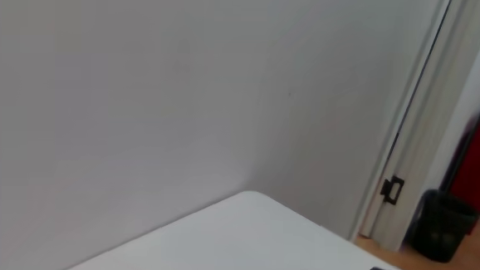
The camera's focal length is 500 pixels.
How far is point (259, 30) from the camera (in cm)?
61.3
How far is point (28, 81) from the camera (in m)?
0.38
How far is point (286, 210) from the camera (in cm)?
71.8
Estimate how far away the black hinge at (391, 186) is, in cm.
180.4
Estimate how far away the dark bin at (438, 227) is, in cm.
175.4
